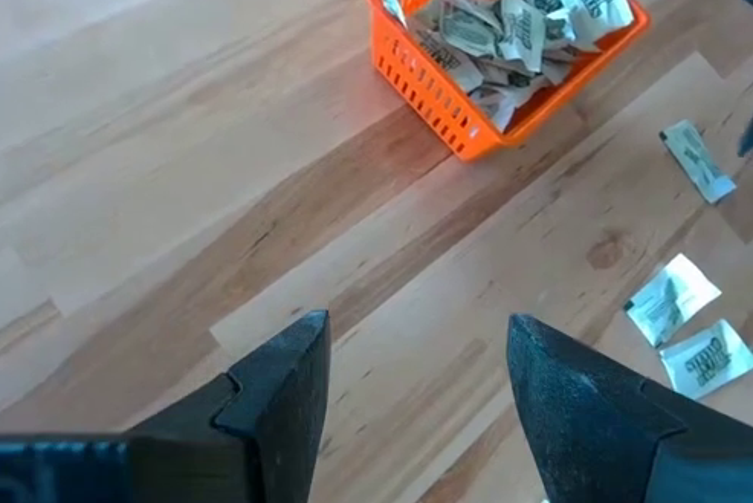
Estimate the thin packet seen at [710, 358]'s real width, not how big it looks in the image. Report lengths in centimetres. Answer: around 3.6 centimetres
